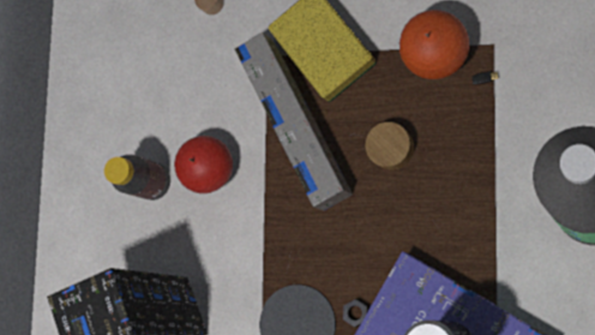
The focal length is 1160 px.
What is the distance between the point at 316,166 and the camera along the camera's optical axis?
1.272 meters

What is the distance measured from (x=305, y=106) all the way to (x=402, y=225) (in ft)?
0.573

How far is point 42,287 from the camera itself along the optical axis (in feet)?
4.580

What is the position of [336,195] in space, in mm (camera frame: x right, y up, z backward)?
(43, -30, -1266)

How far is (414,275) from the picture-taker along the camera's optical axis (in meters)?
1.236

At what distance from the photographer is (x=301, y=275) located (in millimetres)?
1306

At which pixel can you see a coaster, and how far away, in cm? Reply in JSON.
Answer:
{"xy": [298, 324], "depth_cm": 129.5}

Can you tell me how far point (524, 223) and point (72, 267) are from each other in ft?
1.756

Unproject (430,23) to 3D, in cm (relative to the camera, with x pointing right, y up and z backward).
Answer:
(14.1, 15.3, -123.2)

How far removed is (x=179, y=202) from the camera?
4.464ft

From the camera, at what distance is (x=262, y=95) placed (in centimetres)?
130.1

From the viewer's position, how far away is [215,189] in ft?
4.307

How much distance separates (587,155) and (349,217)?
414 mm

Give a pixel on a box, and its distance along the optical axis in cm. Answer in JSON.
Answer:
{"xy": [293, 123], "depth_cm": 128.6}

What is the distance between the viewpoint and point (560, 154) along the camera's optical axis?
0.969m
